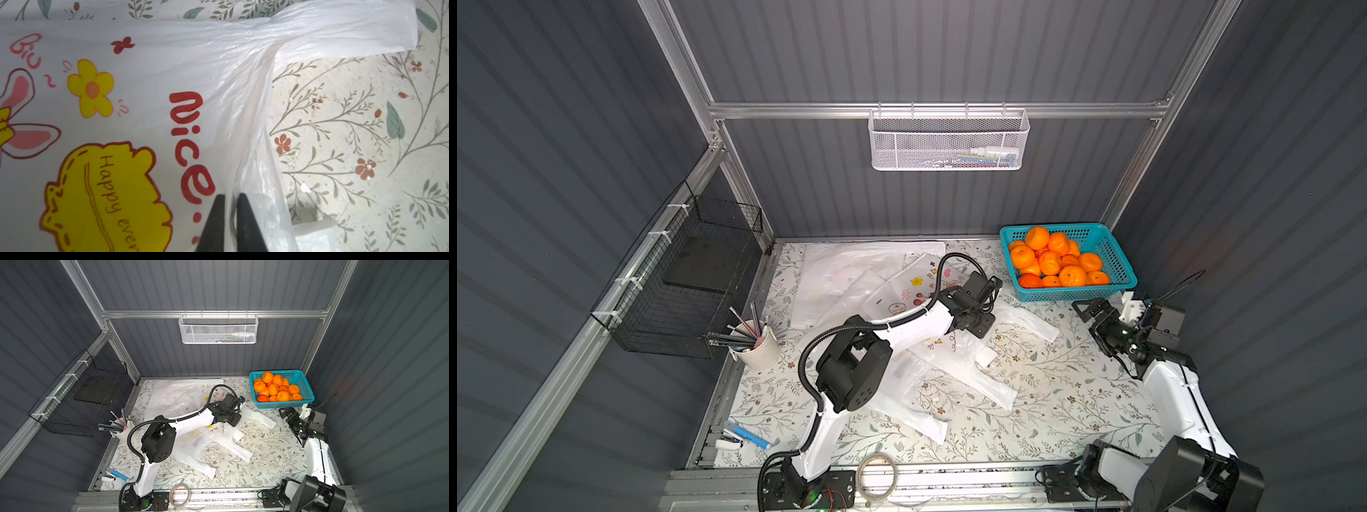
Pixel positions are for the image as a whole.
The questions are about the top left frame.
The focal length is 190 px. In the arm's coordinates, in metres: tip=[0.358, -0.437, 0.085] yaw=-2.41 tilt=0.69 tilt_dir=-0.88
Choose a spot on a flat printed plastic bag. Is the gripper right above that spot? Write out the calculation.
Flat printed plastic bag: pixel (137, 61)
Going straight down, the gripper lands at: (226, 179)
Offset right in the picture ≈ -0.080 m
Offset up in the picture ≈ 0.095 m
Picture right, in the arm's axes = (cos(yaw), sin(yaw)) = (cos(-2.41), sin(-2.41)) = (-0.744, -0.668)
Picture up, in the arm's axes = (-sin(yaw), cos(yaw)) = (0.668, -0.744)
Move = offset right · picture right + offset up · picture up = -0.080 · (-0.744, -0.668) + 0.095 · (0.668, -0.744) = (0.123, -0.017) m
Target = tip + move = (0.358, -0.437) + (0.123, -0.017) = (0.481, -0.454) m
Length of the move = √(0.123² + (-0.017)²) = 0.124 m
Lined up (within 0.02 m)? 0.124 ≥ 0.02, so no
